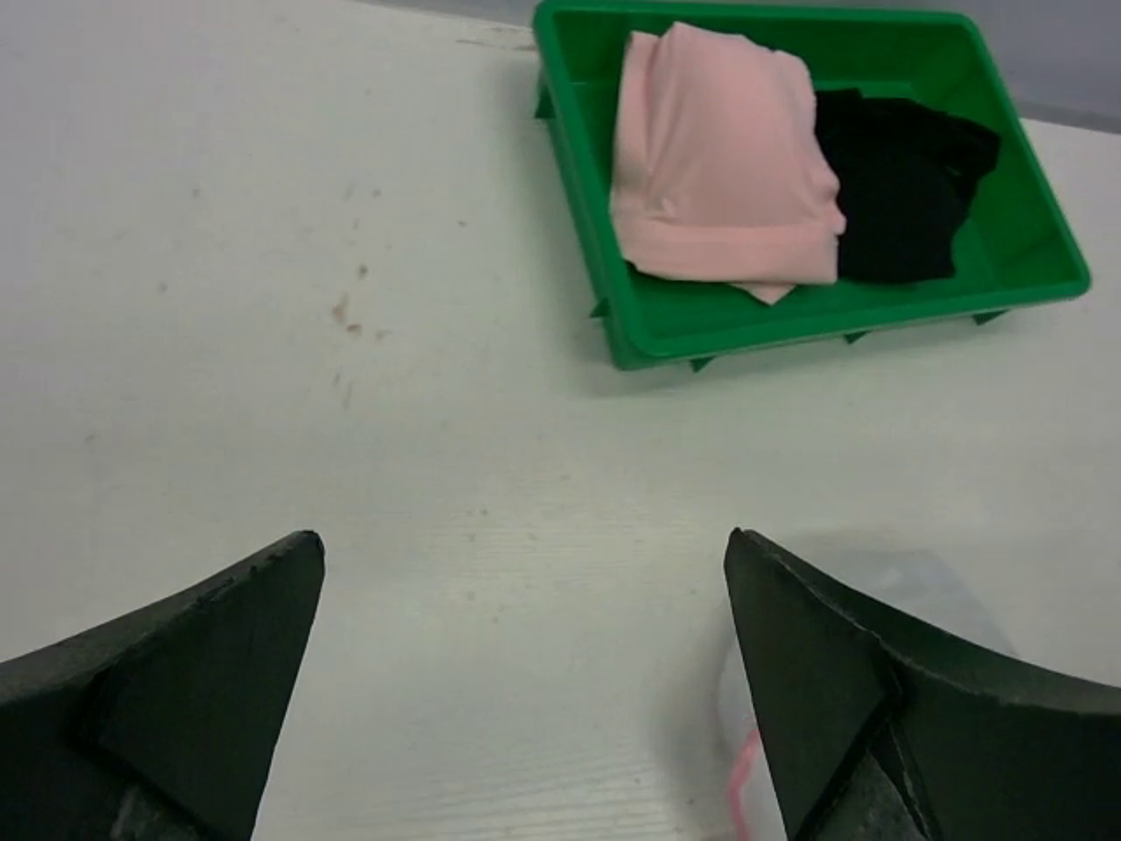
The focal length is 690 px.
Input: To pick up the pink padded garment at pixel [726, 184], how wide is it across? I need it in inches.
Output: approx. 6.1 inches
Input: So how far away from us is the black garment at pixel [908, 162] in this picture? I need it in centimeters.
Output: approx. 48.8 centimeters
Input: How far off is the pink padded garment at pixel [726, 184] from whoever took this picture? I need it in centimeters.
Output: approx. 43.9 centimeters
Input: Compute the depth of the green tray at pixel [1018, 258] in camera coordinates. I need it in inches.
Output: approx. 20.5 inches
